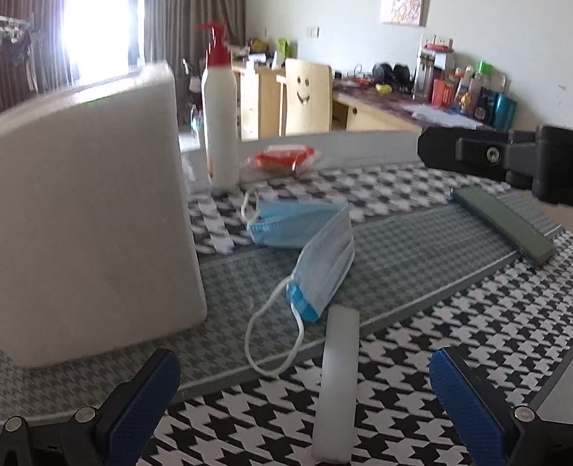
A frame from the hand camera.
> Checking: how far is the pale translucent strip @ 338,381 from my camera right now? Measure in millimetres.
Roughly 161 millimetres
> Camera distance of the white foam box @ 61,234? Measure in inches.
Roughly 4.7 inches
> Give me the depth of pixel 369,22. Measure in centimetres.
Roughly 140.4 centimetres
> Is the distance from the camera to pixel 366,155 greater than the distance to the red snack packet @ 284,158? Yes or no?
Yes
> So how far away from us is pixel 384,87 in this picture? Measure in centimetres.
Roughly 110.2 centimetres
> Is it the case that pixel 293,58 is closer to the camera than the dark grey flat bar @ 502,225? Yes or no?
No
